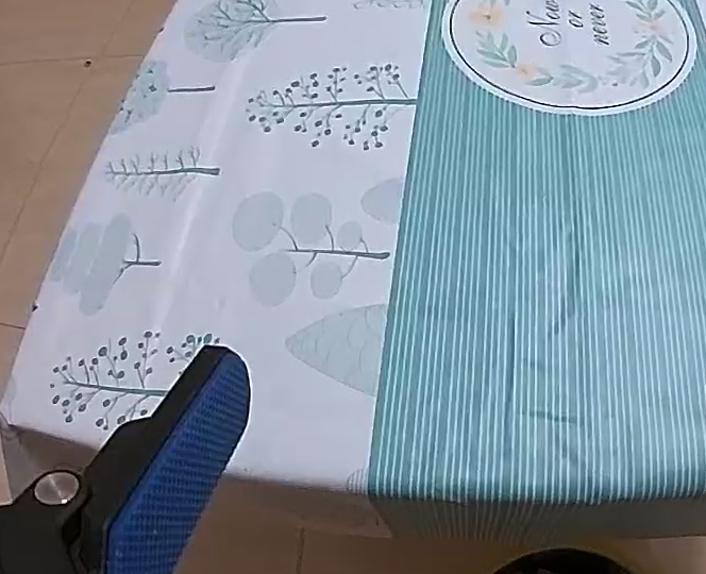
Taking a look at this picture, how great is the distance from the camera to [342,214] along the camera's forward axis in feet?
1.420

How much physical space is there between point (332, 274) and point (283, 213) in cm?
6.1

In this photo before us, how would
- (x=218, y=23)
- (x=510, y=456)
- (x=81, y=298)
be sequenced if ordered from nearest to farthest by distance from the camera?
(x=510, y=456) < (x=81, y=298) < (x=218, y=23)

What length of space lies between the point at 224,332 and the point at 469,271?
15.6cm

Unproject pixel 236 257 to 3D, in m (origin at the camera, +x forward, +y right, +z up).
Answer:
(0.429, -0.077, 0.018)

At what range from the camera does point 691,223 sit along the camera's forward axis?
38.5cm

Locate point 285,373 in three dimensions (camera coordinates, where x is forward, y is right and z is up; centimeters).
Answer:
(38.4, -4.0, -5.1)

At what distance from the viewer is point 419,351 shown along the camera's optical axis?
0.378m

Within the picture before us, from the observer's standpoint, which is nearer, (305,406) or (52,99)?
(305,406)

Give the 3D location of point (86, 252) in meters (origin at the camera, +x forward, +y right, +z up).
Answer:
(0.452, -0.195, 0.018)

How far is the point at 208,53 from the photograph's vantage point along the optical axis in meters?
0.540

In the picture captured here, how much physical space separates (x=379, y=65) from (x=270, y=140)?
10.8 centimetres

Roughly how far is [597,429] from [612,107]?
24.5cm

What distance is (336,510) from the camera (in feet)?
1.238

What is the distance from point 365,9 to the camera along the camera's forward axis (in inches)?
21.23

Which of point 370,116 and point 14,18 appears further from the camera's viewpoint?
point 14,18

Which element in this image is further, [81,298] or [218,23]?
[218,23]

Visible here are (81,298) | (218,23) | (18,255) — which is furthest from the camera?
(18,255)

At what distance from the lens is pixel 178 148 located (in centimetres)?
48.8

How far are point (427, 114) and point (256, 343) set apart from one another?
0.208m

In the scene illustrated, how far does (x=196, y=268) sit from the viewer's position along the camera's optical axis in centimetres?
43.0

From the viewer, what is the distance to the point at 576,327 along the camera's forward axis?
0.369 metres

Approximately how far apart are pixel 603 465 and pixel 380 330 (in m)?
0.149
